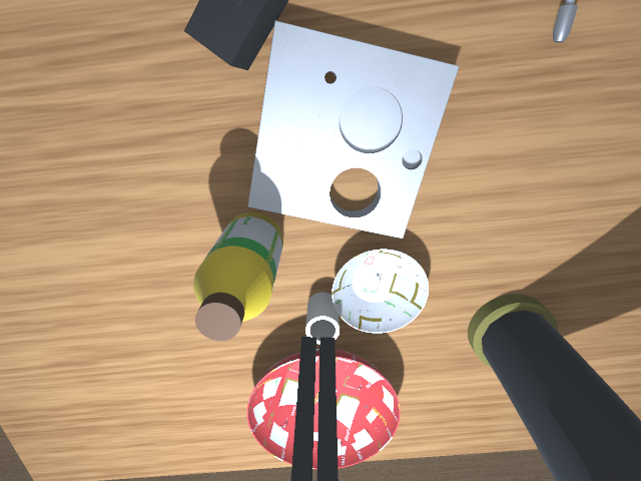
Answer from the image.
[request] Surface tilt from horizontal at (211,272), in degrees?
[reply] ~59 deg
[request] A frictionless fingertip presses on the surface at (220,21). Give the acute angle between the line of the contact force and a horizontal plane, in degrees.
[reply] ~90 deg
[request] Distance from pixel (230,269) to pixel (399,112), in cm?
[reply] ~19.0 cm
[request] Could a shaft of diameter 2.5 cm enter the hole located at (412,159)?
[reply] No
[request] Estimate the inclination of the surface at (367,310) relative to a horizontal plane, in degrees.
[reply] ~45 deg
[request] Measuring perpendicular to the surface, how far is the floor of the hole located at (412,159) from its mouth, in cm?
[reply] ~0.7 cm
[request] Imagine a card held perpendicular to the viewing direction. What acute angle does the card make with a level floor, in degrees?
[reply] ~22 deg
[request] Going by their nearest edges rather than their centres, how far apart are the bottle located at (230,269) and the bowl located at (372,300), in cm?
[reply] ~5.7 cm
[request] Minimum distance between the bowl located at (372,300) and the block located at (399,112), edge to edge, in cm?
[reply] ~1.3 cm
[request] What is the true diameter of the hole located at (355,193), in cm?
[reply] ~4.7 cm
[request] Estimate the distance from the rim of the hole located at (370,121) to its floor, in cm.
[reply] ~0.4 cm
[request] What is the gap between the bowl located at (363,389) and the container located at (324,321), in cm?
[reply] ~0.9 cm
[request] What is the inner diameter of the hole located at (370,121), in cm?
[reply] ~5.4 cm
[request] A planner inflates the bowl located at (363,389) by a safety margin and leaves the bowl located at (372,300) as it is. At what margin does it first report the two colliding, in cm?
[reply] ~2.6 cm
